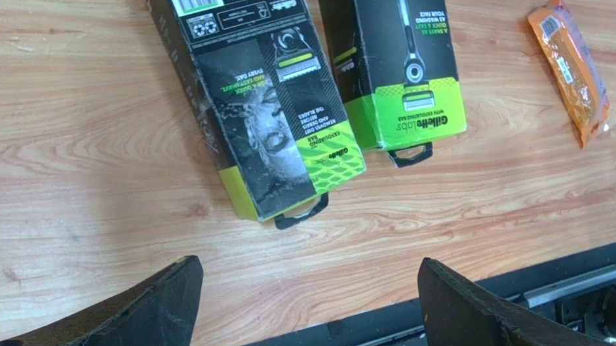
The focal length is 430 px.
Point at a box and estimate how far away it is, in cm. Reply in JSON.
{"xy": [231, 15], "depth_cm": 28.9}
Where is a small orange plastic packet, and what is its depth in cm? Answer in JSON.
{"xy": [555, 29], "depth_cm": 48.7}
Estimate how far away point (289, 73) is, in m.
0.310
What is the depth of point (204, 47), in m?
0.282
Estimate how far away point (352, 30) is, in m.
0.340
